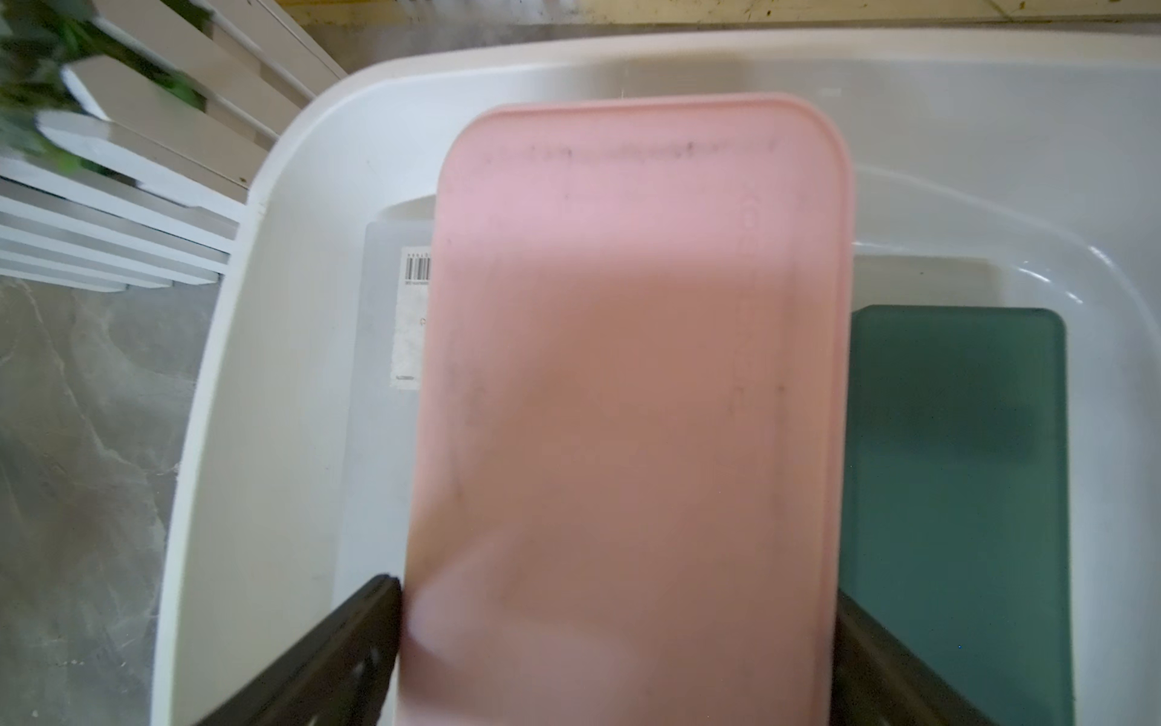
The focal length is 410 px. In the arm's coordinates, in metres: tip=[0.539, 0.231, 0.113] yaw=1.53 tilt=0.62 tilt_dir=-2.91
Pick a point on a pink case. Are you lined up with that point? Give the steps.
Pink case: at (623, 548)
Spot straight below the gripper: (591, 597)
Offset right in the picture ≈ 0.008 m
Offset up in the picture ≈ 0.014 m
Picture right, in the arm's axes = (cos(yaw), sin(yaw)) = (cos(1.53), sin(1.53)) = (0.041, 0.999)
Picture up, in the arm's axes = (-sin(yaw), cos(yaw)) = (-0.999, 0.041)
Move = offset right × picture right + offset up × picture up = 0.008 × (0.041, 0.999) + 0.014 × (-0.999, 0.041) = (-0.014, 0.009) m
Target = tip + move = (0.539, 0.231) + (-0.014, 0.009) = (0.525, 0.240) m
Distance to move = √((-0.014)² + 0.009²) = 0.017 m
Lined up (within 0.02 m)? 0.017 < 0.02, so yes
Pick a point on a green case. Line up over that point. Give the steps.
Green case: at (953, 555)
Spot straight below the gripper: (591, 597)
Offset right in the picture ≈ 0.117 m
Offset up in the picture ≈ -0.005 m (measured in the arm's xy plane; from this camera angle, the point appears above the landing spot)
Picture right, in the arm's axes = (cos(yaw), sin(yaw)) = (cos(1.53), sin(1.53)) = (0.041, 0.999)
Picture up, in the arm's axes = (-sin(yaw), cos(yaw)) = (-0.999, 0.041)
Move = offset right × picture right + offset up × picture up = 0.117 × (0.041, 0.999) + (-0.005) × (-0.999, 0.041) = (0.010, 0.117) m
Target = tip + move = (0.539, 0.231) + (0.010, 0.117) = (0.549, 0.348) m
Distance to move = √(0.010² + 0.117²) = 0.117 m
Lined up before moving (within 0.02 m)? 0.117 ≥ 0.02, so no
